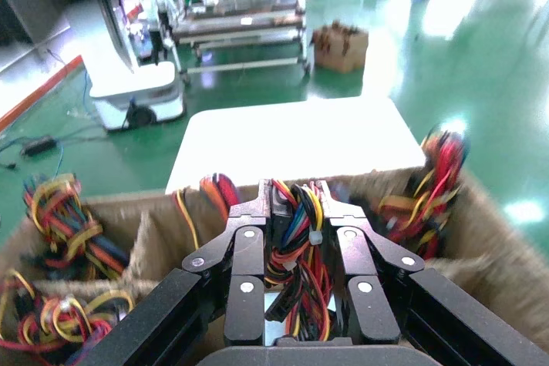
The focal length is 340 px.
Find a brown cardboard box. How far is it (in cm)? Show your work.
Position in the image: (338, 40)
Edge pixels: (312, 38), (365, 54)
Size in pixels = √((365 - 312)² + (54 - 38)²) = 55 px
Actual size ≈ 41.9 cm
Depth = focal length · actual size / size in pixels = 340 · 41.9 / 55 = 259.0 cm
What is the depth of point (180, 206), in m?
0.297
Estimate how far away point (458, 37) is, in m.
2.999
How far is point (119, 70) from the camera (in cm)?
210.5
